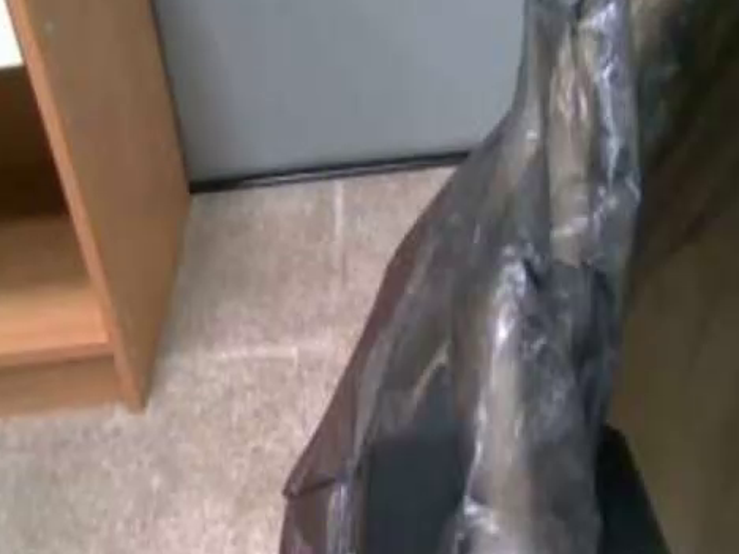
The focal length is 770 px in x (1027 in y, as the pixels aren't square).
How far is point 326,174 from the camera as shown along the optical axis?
1.074 meters

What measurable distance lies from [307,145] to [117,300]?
0.368 m

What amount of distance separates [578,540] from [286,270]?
851 millimetres

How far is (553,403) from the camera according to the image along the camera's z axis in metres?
0.108

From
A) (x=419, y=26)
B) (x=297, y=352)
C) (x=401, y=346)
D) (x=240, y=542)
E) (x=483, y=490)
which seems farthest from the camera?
(x=419, y=26)

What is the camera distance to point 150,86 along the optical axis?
3.021 feet

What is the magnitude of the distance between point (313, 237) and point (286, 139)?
12.6 cm

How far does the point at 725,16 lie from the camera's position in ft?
0.475

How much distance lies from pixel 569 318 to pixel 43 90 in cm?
61.0

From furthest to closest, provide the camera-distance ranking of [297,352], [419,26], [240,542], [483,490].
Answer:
[419,26], [297,352], [240,542], [483,490]

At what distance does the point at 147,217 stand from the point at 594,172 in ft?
2.611

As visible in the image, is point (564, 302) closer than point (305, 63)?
Yes

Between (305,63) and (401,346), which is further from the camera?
(305,63)

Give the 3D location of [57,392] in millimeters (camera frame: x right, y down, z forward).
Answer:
(-316, 90, 812)

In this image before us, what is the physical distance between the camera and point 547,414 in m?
0.107

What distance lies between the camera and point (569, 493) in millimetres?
102

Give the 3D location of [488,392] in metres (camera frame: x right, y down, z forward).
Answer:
(0.017, 0.012, 0.109)

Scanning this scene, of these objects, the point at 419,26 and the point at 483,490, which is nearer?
the point at 483,490

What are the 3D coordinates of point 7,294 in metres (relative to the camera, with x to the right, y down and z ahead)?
(-0.379, 0.016, 0.848)

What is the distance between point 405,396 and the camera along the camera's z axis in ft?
0.476

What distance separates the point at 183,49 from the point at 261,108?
10.6 cm

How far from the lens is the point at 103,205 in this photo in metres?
0.743

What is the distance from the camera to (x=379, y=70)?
1.013 m
